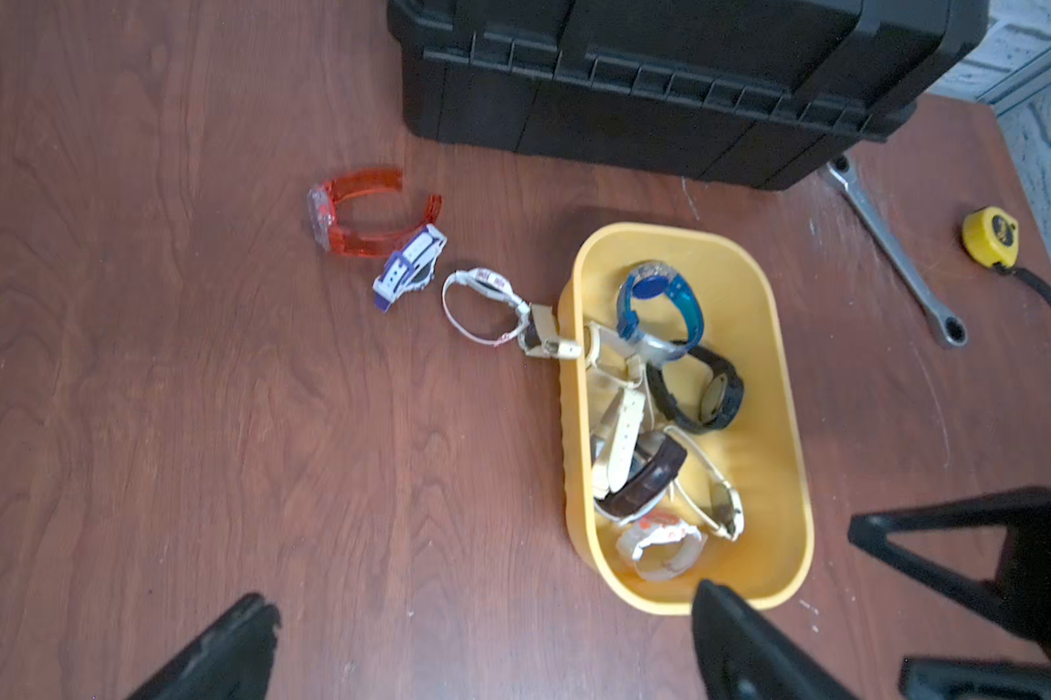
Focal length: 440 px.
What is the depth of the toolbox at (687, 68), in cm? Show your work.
Actual span ≈ 38.4 cm
Endpoints: (402, 68), (949, 68)
Apparent span = 949 − 402 = 547 px
Depth = focal length × actual span ÷ apparent span = 440 × 38.4 ÷ 547 = 30.9 cm
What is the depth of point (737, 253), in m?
0.349
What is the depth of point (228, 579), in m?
0.278
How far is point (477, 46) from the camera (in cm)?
29.2
